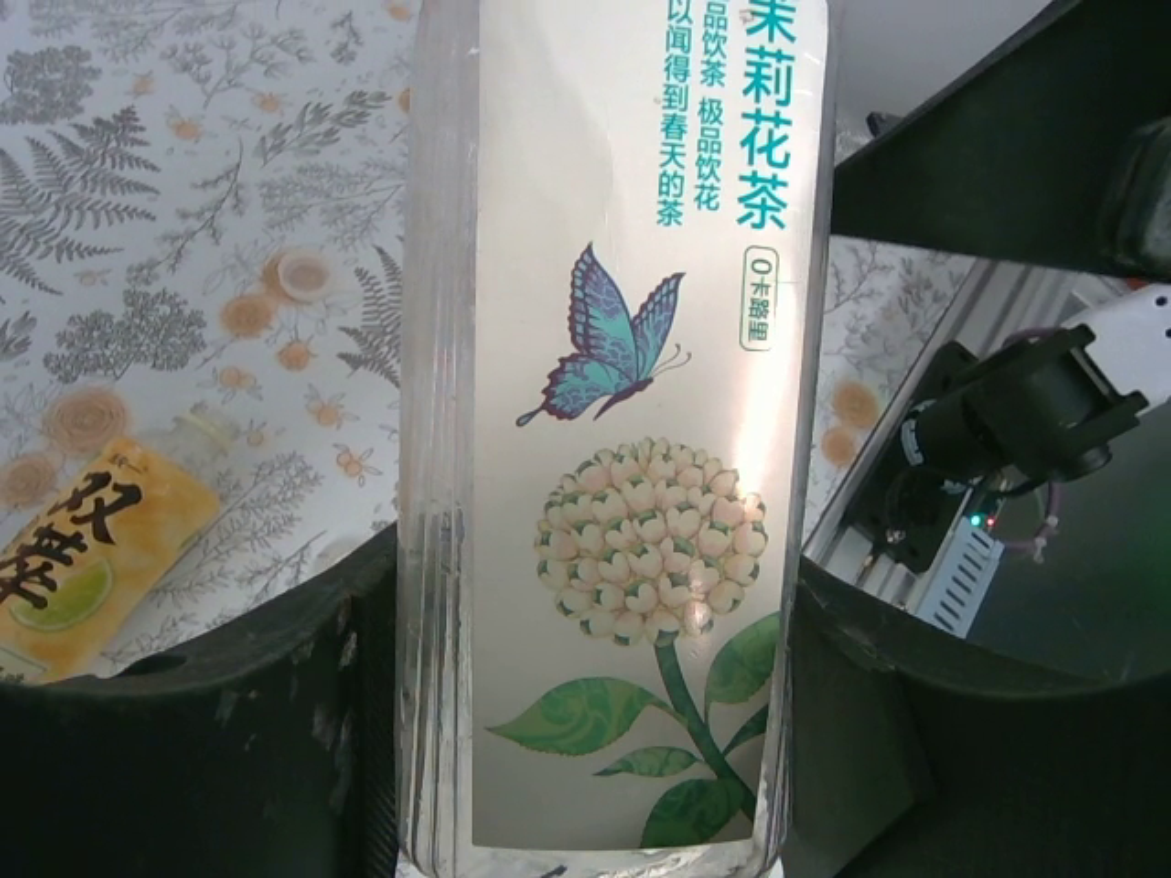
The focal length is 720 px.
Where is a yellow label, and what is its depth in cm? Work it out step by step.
Location: (86, 558)
Edges: (38, 516), (138, 602)
Span in the image = sqrt((138 - 38)**2 + (602 - 516)**2) = 132 px
Real span ~ 5.8 cm
Distance from the camera = focal length * real span / span in the image = 720 * 5.8 / 132 = 31.6 cm
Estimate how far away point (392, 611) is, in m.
0.11
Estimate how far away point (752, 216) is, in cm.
8.6
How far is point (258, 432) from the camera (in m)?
0.42
